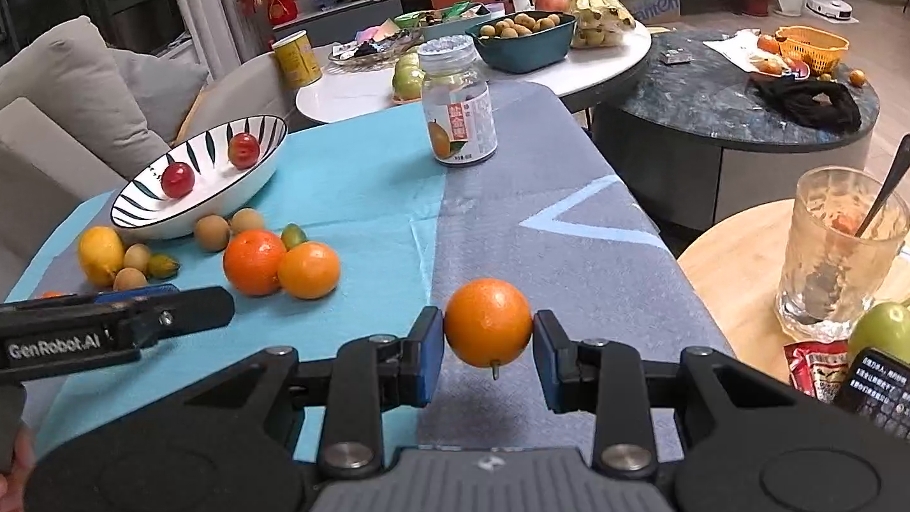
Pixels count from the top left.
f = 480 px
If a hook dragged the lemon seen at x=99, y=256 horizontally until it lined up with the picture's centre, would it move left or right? Right
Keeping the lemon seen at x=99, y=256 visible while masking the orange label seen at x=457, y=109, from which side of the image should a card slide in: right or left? Right
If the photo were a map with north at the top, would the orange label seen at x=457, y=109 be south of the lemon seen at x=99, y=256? No
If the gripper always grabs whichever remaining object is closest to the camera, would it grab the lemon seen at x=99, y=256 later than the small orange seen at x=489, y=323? Yes
